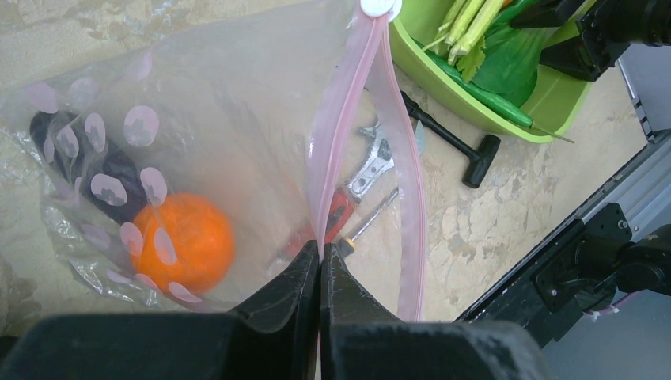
hey which is further back, the spot at pixel (187, 153) or the spot at pixel (358, 112) spot at pixel (358, 112)
Say which is nearer to the lens: the spot at pixel (428, 195) or the spot at pixel (104, 119). spot at pixel (104, 119)
From the camera, how far is the spot at pixel (152, 154) (cm)? Round it. Number only. 33
what is distance of the spot at pixel (308, 287) to the camera
Measure in cm. Round it. Number only. 9
What is the depth value of the spot at pixel (488, 177) (cm)? Round it. Number only. 47
The spot at pixel (488, 177) from the spot at pixel (104, 119), distance (cm)? Round it. Number only. 46
Next, the distance between the spot at pixel (358, 112) and the spot at pixel (152, 154). Measure in cm. Round it. Number only. 22
